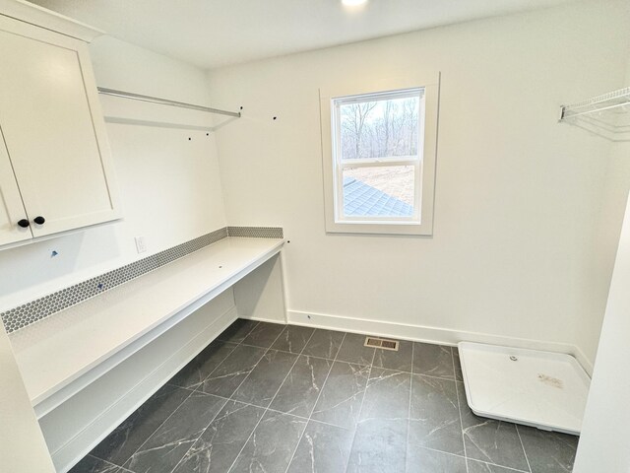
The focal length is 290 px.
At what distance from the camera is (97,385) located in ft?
5.54

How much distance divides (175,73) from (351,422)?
267cm

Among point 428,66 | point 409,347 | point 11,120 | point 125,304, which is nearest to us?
point 11,120

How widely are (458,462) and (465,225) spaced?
143 centimetres

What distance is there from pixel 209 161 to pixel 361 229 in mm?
1437

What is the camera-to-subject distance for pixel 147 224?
2.04m

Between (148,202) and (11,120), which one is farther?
(148,202)

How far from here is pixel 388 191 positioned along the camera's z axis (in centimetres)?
234

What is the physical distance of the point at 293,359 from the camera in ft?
7.67

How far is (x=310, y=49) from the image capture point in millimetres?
2158

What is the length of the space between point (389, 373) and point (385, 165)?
155 centimetres

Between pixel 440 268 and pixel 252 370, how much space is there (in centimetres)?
163

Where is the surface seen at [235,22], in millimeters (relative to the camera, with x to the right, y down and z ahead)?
(-452, -1221, 1682)

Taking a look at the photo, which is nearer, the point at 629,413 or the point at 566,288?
the point at 629,413

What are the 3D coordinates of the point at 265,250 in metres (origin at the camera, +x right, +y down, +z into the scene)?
(-0.40, 0.12, 2.39)

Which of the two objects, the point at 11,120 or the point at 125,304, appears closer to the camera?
the point at 11,120

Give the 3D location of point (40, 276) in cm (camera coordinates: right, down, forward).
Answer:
(-138, 20, 149)

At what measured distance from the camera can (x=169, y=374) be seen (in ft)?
7.16

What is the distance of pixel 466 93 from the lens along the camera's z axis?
193cm

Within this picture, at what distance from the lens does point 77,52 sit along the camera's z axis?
4.34 feet

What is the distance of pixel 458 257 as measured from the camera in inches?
87.0

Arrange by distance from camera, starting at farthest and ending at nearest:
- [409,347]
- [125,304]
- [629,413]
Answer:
1. [409,347]
2. [125,304]
3. [629,413]

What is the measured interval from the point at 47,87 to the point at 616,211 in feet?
9.63
